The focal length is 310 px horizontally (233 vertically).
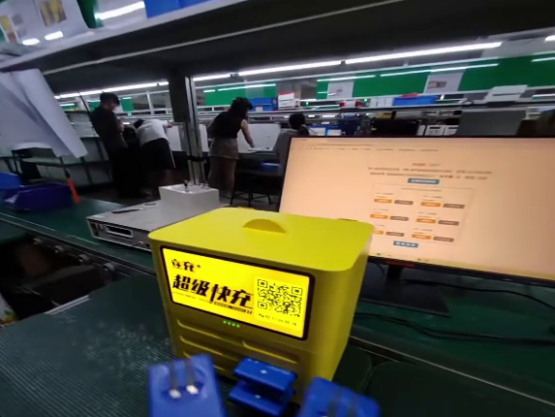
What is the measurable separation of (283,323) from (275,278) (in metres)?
0.073

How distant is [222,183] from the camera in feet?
12.938

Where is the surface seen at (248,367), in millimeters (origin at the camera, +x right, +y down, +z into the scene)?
(-35, 255, 335)

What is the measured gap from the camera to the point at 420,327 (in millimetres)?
525

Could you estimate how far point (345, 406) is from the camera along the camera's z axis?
26.0 centimetres

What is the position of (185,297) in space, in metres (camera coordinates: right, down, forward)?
(-0.115, 0.146, 0.357)

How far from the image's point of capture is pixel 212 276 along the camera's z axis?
0.326 meters

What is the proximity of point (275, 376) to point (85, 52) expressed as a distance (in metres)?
1.034

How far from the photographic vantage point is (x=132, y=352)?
447 mm

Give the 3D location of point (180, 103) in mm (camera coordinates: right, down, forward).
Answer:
(-304, -424, 1019)

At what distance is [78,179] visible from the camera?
4277mm

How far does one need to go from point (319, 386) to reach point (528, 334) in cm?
45.5

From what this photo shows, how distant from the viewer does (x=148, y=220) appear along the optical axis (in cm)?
92.4

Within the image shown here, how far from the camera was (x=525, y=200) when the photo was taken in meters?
0.578

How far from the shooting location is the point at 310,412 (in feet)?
0.812
